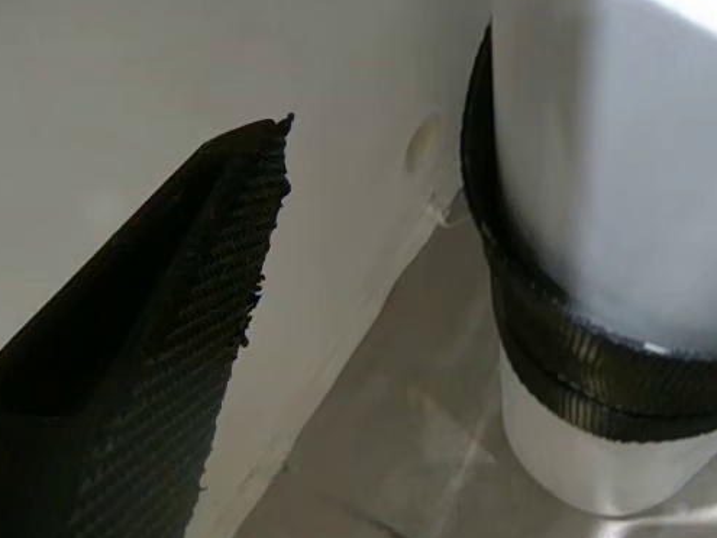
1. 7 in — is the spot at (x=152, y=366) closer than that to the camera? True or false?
true
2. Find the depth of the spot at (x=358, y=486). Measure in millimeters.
approximately 277 mm
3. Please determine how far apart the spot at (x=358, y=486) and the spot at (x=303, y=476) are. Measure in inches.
approximately 0.6 in
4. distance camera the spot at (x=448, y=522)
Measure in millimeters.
approximately 269 mm
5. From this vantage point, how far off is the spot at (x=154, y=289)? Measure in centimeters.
approximately 9.6 cm
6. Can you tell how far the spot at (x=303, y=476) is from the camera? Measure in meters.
approximately 0.281 m
